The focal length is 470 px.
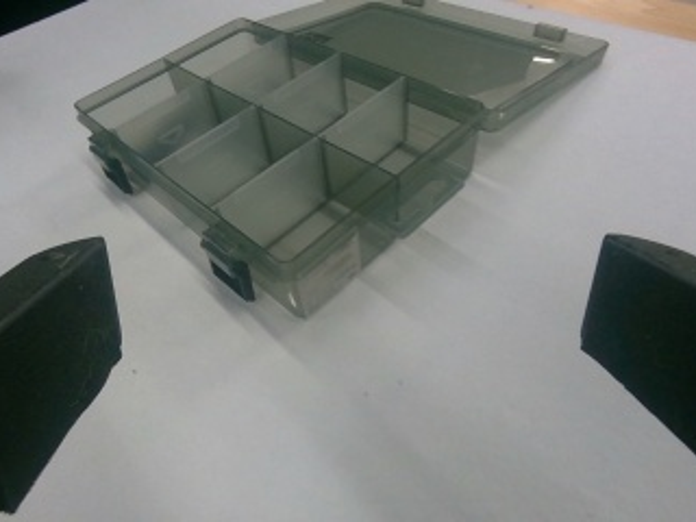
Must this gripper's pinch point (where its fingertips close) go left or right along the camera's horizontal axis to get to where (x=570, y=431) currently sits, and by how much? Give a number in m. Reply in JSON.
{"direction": "right", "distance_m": 0.076}

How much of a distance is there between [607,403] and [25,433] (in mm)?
180

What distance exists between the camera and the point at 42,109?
1.146ft

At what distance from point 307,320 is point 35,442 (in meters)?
0.15

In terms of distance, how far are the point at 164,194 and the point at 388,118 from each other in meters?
0.12

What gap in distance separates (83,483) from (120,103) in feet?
0.72

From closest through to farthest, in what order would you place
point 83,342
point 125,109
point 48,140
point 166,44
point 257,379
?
1. point 83,342
2. point 257,379
3. point 125,109
4. point 48,140
5. point 166,44

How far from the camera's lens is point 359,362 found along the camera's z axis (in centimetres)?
19.3

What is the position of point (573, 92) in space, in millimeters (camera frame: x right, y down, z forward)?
(138, -104, 300)

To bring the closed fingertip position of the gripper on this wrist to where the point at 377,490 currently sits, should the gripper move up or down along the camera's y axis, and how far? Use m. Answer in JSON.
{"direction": "down", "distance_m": 0.072}

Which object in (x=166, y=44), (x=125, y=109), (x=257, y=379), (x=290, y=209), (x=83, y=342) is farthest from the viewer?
(x=166, y=44)

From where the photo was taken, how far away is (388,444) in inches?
6.75

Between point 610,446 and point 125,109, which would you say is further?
point 125,109

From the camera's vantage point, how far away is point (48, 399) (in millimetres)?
65

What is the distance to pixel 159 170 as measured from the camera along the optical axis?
0.720ft

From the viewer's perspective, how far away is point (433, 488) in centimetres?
16.1

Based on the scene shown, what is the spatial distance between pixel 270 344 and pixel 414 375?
0.06 meters

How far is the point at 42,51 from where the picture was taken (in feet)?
1.38

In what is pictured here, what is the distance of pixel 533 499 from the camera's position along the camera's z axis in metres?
0.16

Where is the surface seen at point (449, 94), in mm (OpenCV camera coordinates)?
(49, -82, 236)

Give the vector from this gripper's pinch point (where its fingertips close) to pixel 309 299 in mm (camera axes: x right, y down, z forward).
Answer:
(-17, 9, 85)

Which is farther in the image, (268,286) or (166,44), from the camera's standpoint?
(166,44)

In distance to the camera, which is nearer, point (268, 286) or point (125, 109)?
point (268, 286)

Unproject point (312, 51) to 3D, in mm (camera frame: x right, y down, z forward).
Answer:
(-23, -130, 291)

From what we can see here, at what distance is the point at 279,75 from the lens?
1.007ft

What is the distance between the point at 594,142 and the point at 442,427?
185mm

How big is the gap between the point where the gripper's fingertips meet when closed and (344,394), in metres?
0.09
